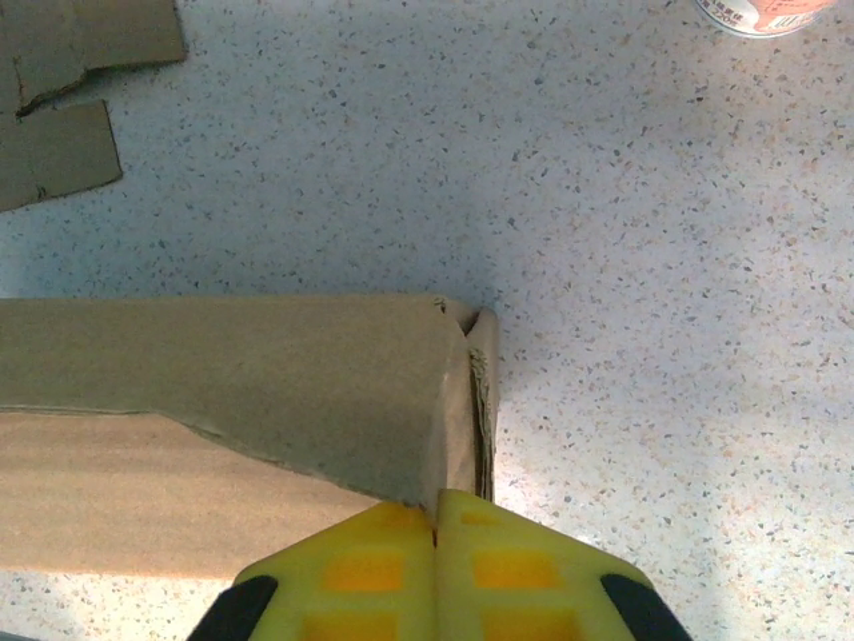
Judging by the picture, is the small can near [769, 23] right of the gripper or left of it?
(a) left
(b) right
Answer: (b)
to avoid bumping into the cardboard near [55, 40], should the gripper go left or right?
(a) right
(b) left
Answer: (a)
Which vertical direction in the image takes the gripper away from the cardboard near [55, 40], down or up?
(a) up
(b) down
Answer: (b)
